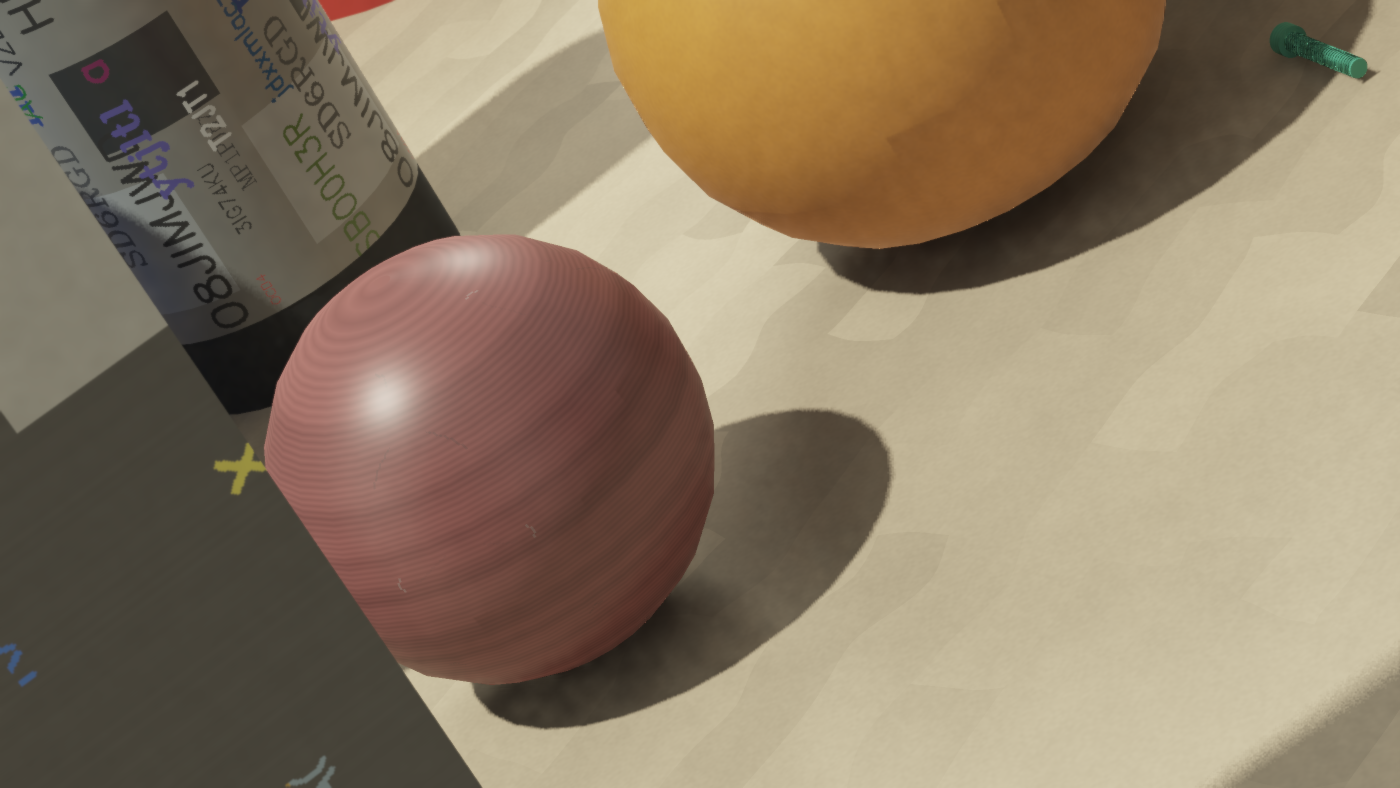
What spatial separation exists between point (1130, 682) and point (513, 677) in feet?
0.270

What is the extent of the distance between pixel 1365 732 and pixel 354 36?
0.355m

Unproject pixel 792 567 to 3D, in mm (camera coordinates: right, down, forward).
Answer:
(12, 22, 400)

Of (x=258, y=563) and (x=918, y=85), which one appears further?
(x=918, y=85)

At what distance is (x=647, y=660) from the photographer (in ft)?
1.307

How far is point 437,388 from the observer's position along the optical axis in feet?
1.218

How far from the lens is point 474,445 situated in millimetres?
370

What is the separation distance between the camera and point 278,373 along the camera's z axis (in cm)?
50.7

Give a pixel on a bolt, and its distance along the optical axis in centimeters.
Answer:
[1315,50], 43.6 centimeters

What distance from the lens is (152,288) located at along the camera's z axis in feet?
1.648

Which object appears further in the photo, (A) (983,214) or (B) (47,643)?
(A) (983,214)

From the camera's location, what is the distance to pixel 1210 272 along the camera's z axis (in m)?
0.409

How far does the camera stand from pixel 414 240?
0.512 meters

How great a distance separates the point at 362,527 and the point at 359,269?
135 mm

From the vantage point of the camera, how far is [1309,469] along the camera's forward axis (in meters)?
0.365

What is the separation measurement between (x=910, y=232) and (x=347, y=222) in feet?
0.364

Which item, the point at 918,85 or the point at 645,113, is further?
the point at 645,113

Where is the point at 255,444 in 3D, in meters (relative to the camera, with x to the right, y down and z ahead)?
(-0.071, 0.008, 0.503)
